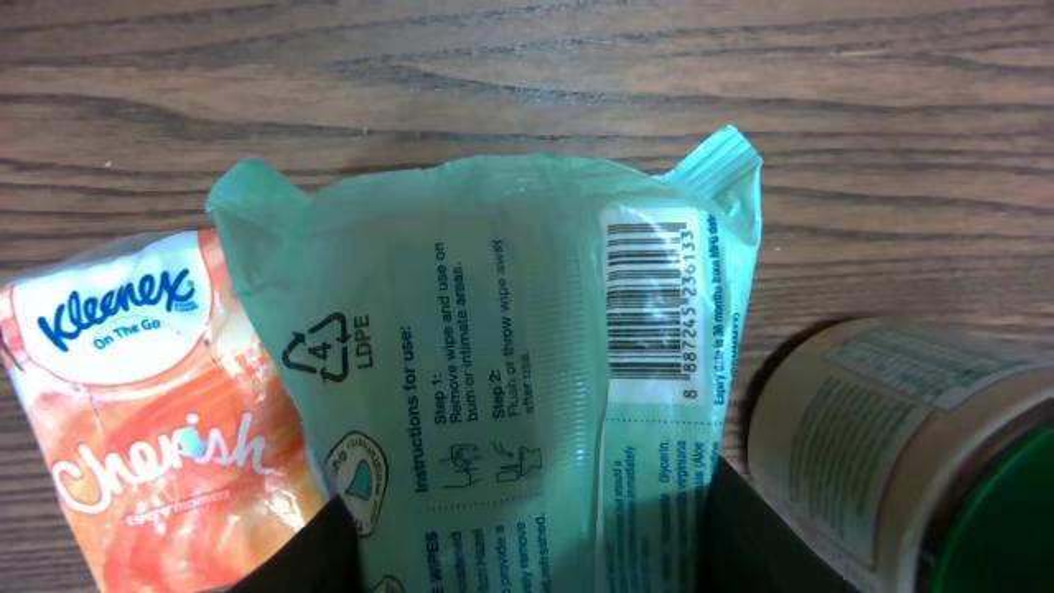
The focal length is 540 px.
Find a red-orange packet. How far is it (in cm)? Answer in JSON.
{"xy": [158, 404], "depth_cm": 10.3}
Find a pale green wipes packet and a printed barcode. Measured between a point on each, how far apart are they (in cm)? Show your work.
Pale green wipes packet: at (491, 297), depth ~ 7.4 cm
Printed barcode: at (646, 257), depth ~ 7.7 cm
Gap across the image ~ 2.3 cm
Depth gap = 7.7 - 7.4 = 0.3 cm
Total distance = sqrt(gap across the image**2 + depth gap**2) = sqrt(2.3**2 + 0.3**2) = 2.3 cm
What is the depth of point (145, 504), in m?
0.106
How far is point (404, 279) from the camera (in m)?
0.073
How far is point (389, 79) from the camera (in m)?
0.123
